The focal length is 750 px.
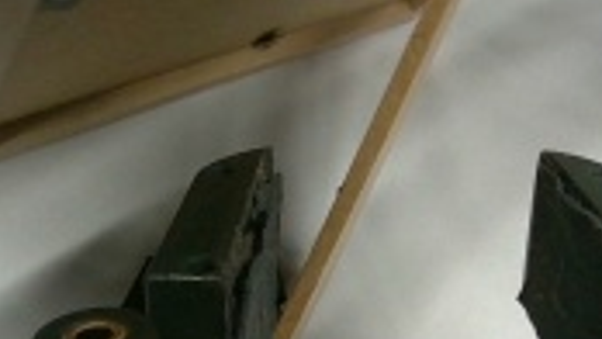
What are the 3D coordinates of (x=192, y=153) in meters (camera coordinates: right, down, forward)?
(-0.021, -0.003, 0.148)

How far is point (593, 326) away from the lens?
3.21 inches

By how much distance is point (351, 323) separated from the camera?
0.138 metres

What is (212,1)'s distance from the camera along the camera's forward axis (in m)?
0.118

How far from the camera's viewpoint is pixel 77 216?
0.133 meters

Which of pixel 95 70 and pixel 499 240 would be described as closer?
pixel 95 70

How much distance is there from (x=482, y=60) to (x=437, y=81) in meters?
0.017

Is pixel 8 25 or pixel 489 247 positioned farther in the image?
pixel 489 247

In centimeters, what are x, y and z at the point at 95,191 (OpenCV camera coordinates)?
(-3.7, 0.4, 13.7)

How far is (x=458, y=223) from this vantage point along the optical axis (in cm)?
15.9

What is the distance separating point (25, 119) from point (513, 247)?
0.330ft

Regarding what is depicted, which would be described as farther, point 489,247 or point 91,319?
point 489,247

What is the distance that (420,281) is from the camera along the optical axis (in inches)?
5.81

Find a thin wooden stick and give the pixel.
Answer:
(392,112)

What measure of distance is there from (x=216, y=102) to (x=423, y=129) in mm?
48

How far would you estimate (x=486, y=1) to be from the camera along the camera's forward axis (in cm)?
20.1

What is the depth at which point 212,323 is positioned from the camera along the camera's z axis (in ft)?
0.242

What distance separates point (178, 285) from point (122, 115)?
78 millimetres
